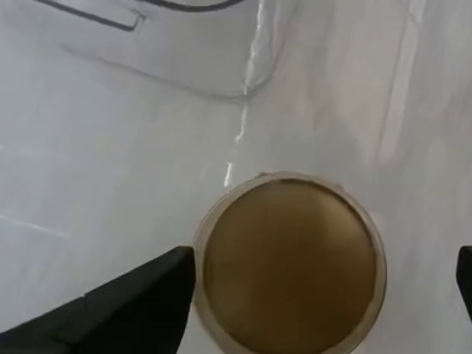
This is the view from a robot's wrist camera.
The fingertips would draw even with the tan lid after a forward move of 0.01 meters.
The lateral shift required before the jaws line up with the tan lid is 0.01 meters left.
